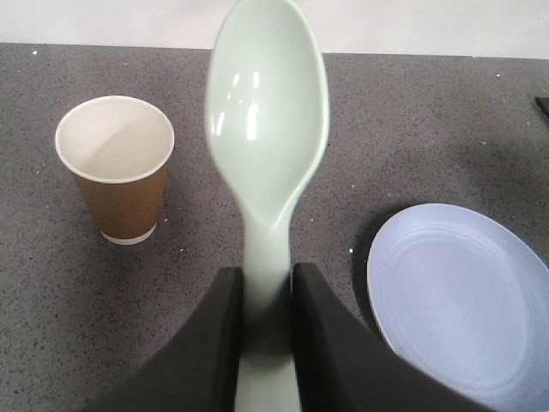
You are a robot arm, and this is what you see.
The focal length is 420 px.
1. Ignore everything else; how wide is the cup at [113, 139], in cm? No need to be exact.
8 cm
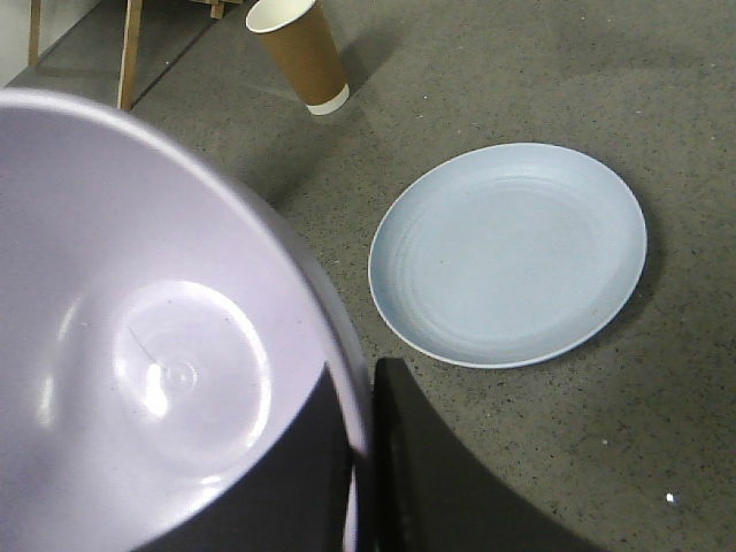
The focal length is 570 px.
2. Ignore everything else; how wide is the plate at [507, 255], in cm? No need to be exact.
22 cm
